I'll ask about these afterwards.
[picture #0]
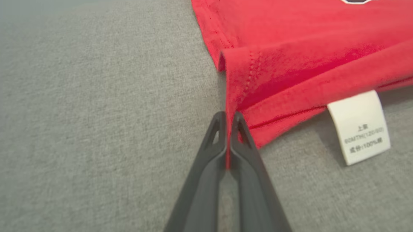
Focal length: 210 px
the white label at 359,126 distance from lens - 9.4 centimetres
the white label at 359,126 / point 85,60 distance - 19.6 centimetres
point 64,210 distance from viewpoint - 10.5 centimetres
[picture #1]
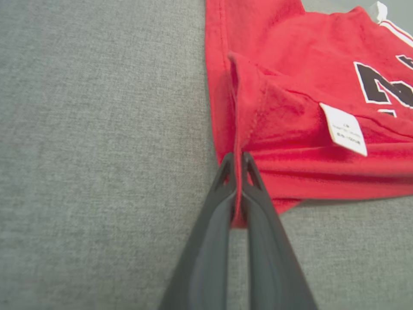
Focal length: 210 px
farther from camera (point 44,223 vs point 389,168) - point 389,168
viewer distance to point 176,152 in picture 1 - 11.7 centimetres
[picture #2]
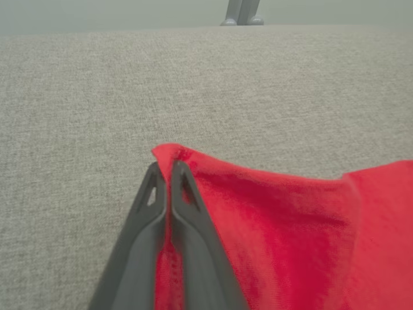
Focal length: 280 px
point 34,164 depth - 13.4 centimetres
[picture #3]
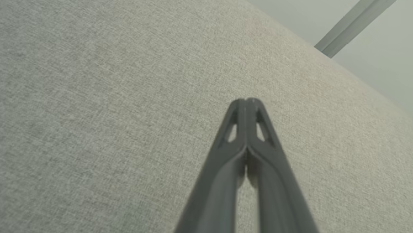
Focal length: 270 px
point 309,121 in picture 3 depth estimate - 27.3 centimetres
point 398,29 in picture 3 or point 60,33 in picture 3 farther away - point 398,29 in picture 3
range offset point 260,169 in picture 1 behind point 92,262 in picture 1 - 2.1 centimetres
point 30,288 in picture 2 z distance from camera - 9.8 centimetres
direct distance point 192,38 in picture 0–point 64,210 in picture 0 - 14.5 centimetres
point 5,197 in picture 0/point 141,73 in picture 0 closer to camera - point 5,197 in picture 0
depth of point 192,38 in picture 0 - 17.7 centimetres
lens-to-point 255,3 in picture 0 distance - 16.7 centimetres
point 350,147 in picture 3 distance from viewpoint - 27.9 centimetres
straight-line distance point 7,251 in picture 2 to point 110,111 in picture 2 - 9.6 centimetres
